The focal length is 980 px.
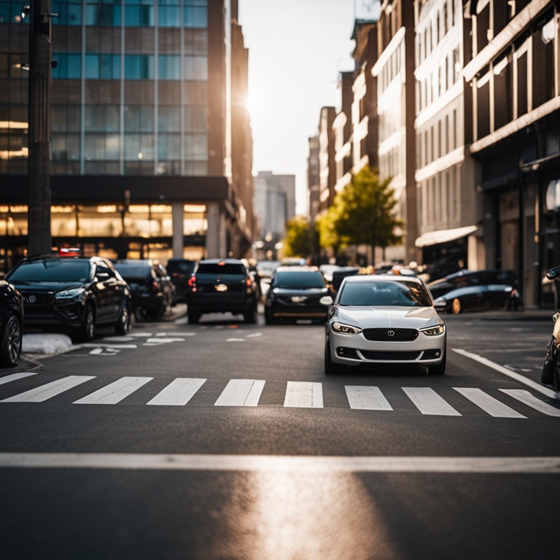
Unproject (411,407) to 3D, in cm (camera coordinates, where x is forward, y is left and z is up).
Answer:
(1071, -144, -140)

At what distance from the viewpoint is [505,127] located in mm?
40844

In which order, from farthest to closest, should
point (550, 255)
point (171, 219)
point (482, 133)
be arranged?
point (171, 219)
point (482, 133)
point (550, 255)

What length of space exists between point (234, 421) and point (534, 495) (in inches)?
143

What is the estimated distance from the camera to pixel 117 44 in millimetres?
67500

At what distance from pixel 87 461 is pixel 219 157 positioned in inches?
2442

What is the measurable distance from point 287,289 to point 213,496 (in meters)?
22.2

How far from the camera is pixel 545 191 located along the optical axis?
37.1 meters

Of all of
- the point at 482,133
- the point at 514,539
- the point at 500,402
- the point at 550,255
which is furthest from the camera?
the point at 482,133

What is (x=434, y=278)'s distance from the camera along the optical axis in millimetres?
40969

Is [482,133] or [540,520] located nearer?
[540,520]

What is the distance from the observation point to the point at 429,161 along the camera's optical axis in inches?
2419

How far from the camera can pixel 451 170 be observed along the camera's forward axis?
54.5 m

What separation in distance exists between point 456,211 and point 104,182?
83.9 feet

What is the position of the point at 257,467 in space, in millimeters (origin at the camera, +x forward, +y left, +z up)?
(7062, 166, -1354)

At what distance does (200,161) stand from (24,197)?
480 inches

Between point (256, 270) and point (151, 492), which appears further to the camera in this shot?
point (256, 270)

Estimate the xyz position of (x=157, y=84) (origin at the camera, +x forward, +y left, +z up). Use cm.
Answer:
(6794, 847, 1353)

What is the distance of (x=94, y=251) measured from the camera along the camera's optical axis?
226 feet

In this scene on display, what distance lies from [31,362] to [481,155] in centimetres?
3465

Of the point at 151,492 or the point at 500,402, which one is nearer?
the point at 151,492

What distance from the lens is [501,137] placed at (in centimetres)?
4156

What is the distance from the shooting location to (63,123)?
6725 cm
